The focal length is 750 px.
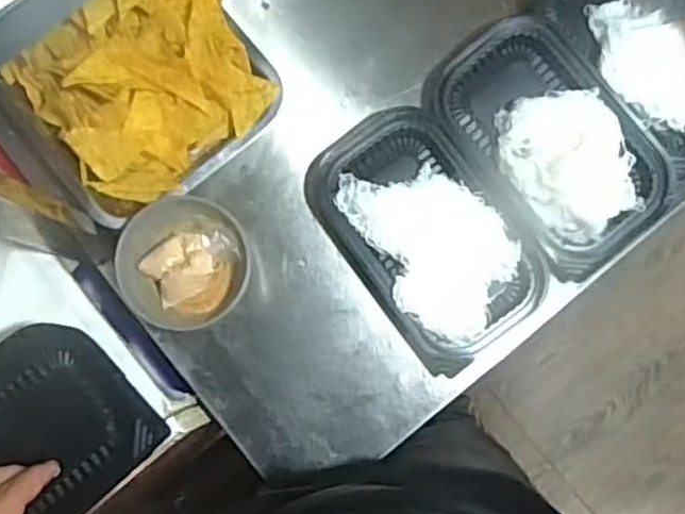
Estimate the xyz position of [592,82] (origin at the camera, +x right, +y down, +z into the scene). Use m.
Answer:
(0.225, -0.156, 0.670)

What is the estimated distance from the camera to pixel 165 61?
64.4 centimetres

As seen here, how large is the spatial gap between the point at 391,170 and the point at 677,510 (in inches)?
45.48

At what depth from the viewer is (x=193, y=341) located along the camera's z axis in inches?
26.90

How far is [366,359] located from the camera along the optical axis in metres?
0.682

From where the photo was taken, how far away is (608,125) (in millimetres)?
659

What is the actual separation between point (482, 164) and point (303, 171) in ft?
0.537

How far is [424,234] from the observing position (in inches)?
26.26

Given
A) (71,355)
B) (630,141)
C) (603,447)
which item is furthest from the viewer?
(603,447)

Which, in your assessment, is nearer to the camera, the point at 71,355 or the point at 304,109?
the point at 71,355

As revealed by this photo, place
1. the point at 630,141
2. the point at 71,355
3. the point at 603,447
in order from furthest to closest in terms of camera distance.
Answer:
the point at 603,447
the point at 630,141
the point at 71,355

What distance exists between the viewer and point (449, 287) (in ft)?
2.168

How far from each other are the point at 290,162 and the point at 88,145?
0.177 metres

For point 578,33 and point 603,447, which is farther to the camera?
point 603,447

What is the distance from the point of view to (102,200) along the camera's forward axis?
674 millimetres

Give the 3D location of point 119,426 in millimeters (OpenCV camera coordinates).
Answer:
(-171, 130, 571)

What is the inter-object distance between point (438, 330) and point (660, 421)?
103.2 centimetres

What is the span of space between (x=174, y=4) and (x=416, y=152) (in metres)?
0.246

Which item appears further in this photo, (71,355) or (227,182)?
(227,182)

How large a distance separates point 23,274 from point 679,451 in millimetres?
1316

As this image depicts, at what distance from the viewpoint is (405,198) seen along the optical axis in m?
0.670

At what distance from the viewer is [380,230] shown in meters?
0.669

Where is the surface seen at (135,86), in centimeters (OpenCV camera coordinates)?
(-17.8, -14.6, 64.9)
